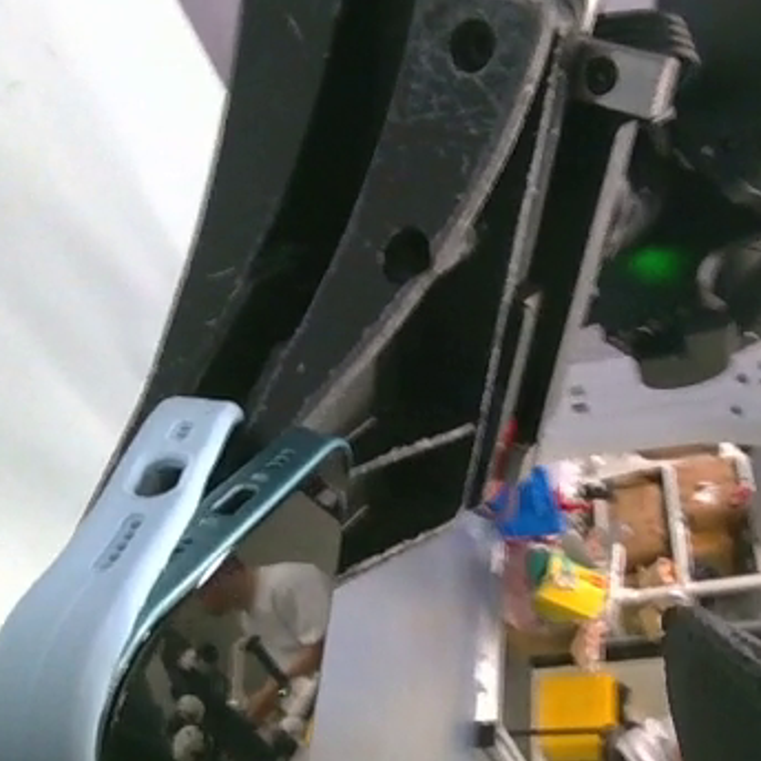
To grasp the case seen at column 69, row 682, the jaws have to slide left.
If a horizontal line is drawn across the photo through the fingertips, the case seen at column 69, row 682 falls below it.
